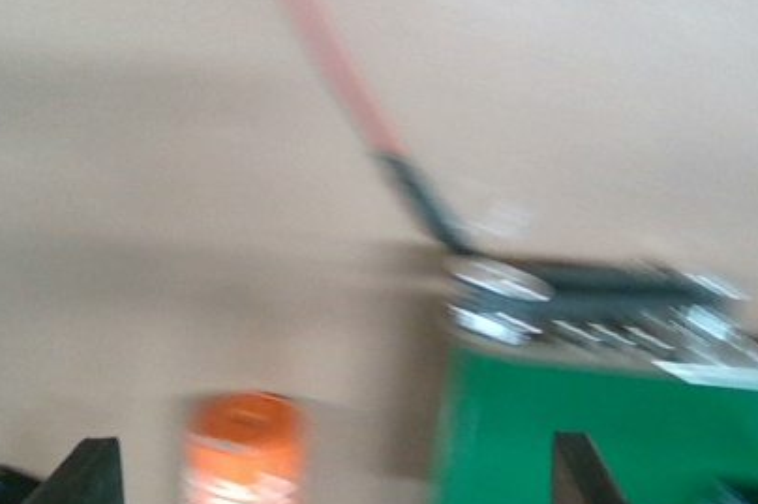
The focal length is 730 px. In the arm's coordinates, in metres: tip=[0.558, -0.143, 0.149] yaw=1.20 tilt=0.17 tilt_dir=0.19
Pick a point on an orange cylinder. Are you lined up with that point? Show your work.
Orange cylinder: at (244, 439)
Spot straight below the gripper: (329, 235)
Offset right in the image ≈ -0.038 m
Offset up in the image ≈ -0.076 m
Image right, in the arm's axes = (cos(yaw), sin(yaw)) = (cos(1.20), sin(1.20)) = (0.362, 0.932)
Image up, in the arm's axes = (-sin(yaw), cos(yaw)) = (-0.932, 0.362)
Move = offset right × image right + offset up × image up = -0.038 × (0.362, 0.932) + (-0.076) × (-0.932, 0.362) = (0.057, -0.063) m
New position = tip + move = (0.558, -0.143) + (0.057, -0.063) = (0.615, -0.206) m
Length of the move = √(0.057² + (-0.063)²) = 0.085 m
Lined up (within 0.02 m)? 0.085 ≥ 0.02, so no
